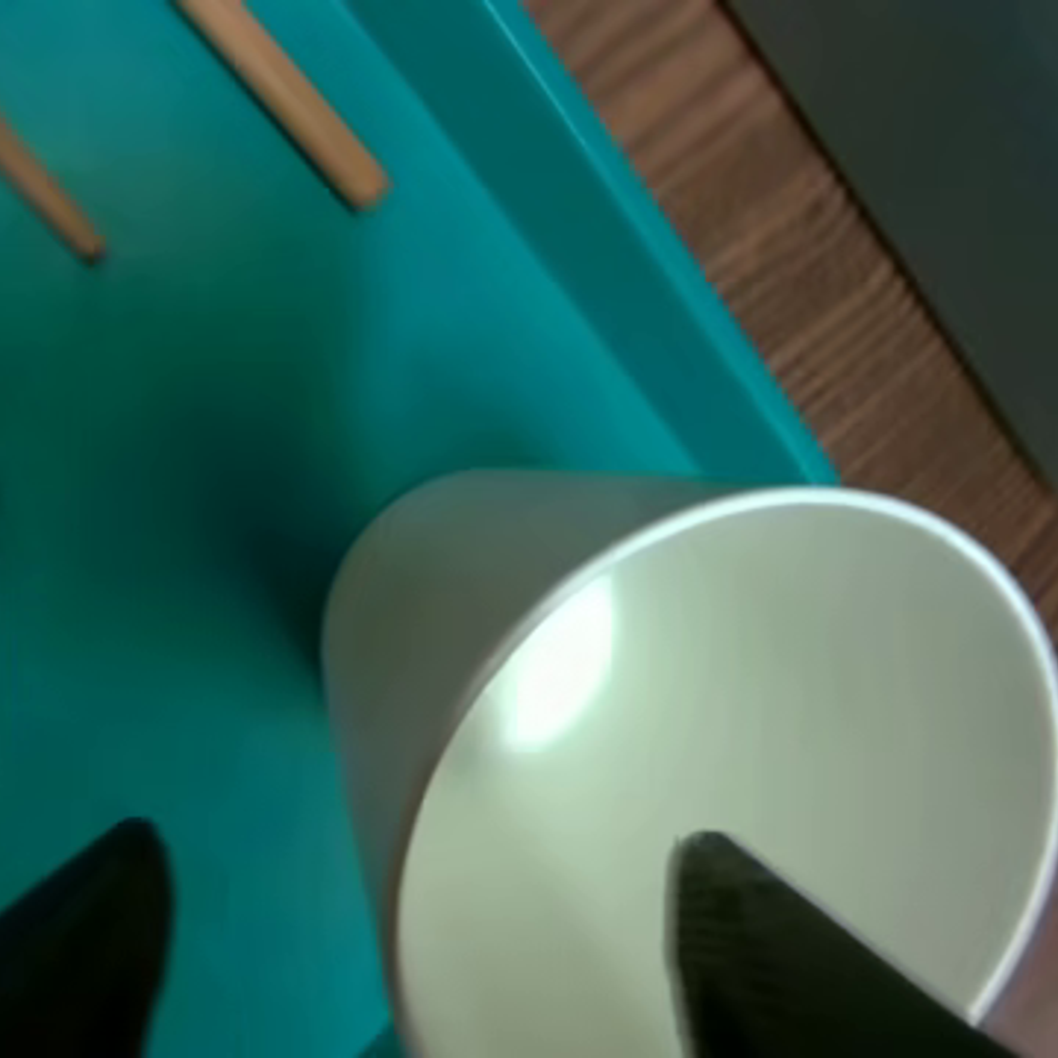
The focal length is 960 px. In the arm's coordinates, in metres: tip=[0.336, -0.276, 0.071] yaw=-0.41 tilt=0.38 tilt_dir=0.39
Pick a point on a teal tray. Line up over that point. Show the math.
Teal tray: at (218, 530)
Spot straight below the gripper: (416, 870)
Offset right in the picture ~ -0.015 m
Offset up in the picture ~ 0.021 m
Picture right, in the arm's axes = (cos(yaw), sin(yaw)) = (cos(-0.41), sin(-0.41)) = (0.917, -0.399)
Picture up, in the arm's axes = (-sin(yaw), cos(yaw)) = (0.399, 0.917)
Move = offset right * picture right + offset up * picture up = -0.015 * (0.917, -0.399) + 0.021 * (0.399, 0.917) = (-0.005, 0.025) m
Goal = tip + move = (0.336, -0.276) + (-0.005, 0.025) = (0.331, -0.251) m
Distance to move = sqrt((-0.005)**2 + 0.025**2) = 0.025 m
Lined up before moving (within 0.02 m)? 0.025 >= 0.02, so no
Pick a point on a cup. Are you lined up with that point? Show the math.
Cup: at (662, 733)
Spot straight below the gripper: (416, 870)
Offset right in the picture ~ 0.053 m
Offset up in the picture ~ -0.010 m, after correcting for the viewing angle (in raw pixels, the point is above the landing spot)
Picture right, in the arm's axes = (cos(yaw), sin(yaw)) = (cos(-0.41), sin(-0.41)) = (0.917, -0.399)
Picture up, in the arm's axes = (-sin(yaw), cos(yaw)) = (0.399, 0.917)
Move = offset right * picture right + offset up * picture up = 0.053 * (0.917, -0.399) + (-0.010) * (0.399, 0.917) = (0.045, -0.030) m
Goal = tip + move = (0.336, -0.276) + (0.045, -0.030) = (0.381, -0.306) m
Distance to move = sqrt(0.045**2 + (-0.030)**2) = 0.054 m
Lined up (within 0.02 m)? 0.054 >= 0.02, so no
